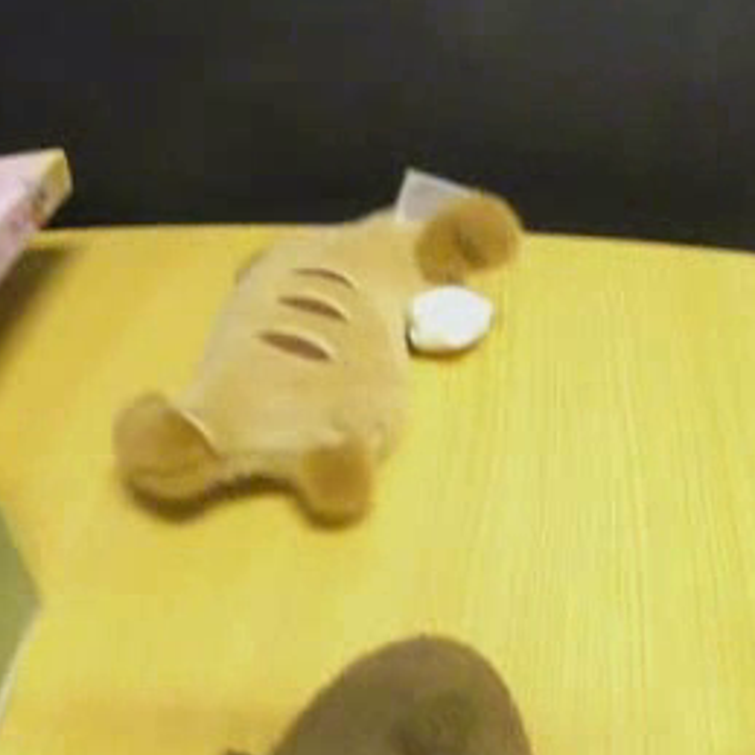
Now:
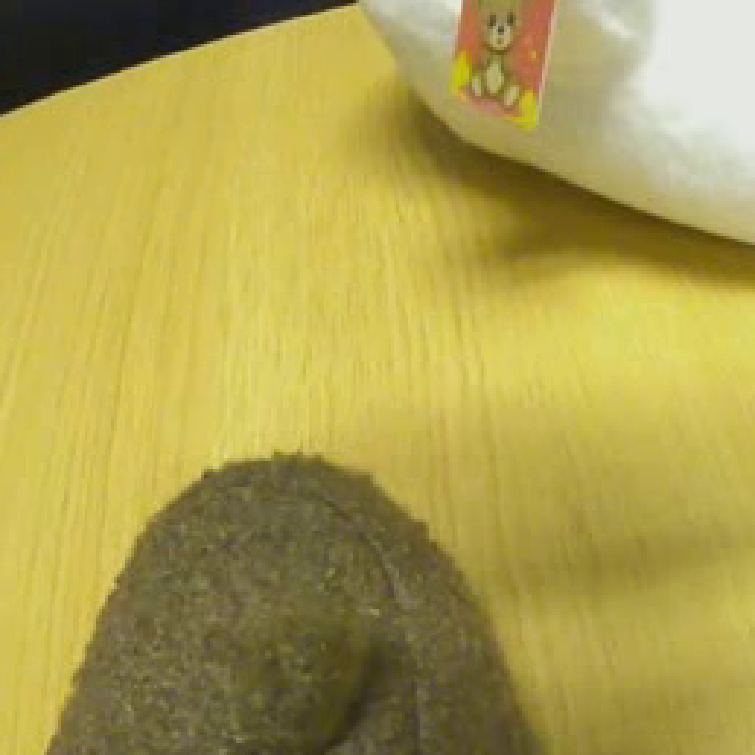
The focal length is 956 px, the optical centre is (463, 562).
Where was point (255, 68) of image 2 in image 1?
[750, 289]
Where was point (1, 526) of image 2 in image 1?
[659, 580]
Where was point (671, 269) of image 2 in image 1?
out of view
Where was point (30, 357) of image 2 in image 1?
[647, 466]
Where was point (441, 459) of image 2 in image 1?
out of view
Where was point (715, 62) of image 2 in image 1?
out of view
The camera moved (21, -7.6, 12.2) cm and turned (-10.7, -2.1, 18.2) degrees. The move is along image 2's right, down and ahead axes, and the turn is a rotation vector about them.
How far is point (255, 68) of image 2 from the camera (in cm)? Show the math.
Match in image 1: (750, 289)
Lens distortion: too large to triangulate
Depth by eye ≈ 37.4 cm
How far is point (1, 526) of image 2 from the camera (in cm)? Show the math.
Match in image 1: (659, 580)
Lens distortion: too large to triangulate
Depth by eye ≈ 24.8 cm
